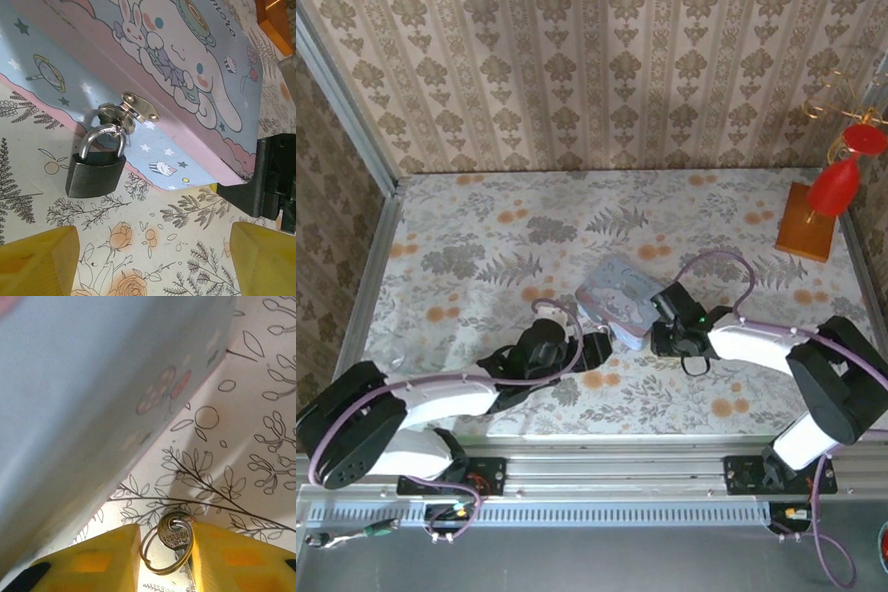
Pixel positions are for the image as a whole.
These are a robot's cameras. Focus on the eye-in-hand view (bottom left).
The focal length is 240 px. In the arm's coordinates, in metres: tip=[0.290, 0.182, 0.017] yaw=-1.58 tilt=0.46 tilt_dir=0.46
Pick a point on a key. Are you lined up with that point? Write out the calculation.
Key: at (176, 533)
Spot straight below the gripper: (168, 531)
Error right in the picture ≈ 0.003 m
Error up in the picture ≈ -0.001 m
Picture right, in the arm's axes = (cos(yaw), sin(yaw)) = (cos(-1.58), sin(-1.58)) = (-0.009, -1.000)
Picture up, in the arm's axes = (-sin(yaw), cos(yaw)) = (1.000, -0.009)
Move = error right * picture right + error up * picture up = 0.003 * (-0.009, -1.000) + (-0.001) * (1.000, -0.009) = (-0.001, -0.003) m
Target = tip + move = (0.290, 0.182) + (-0.001, -0.003) = (0.289, 0.179) m
Distance to move = sqrt((-0.001)^2 + (-0.003)^2) = 0.003 m
Lined up (within 0.02 m)? 0.003 < 0.02, so yes
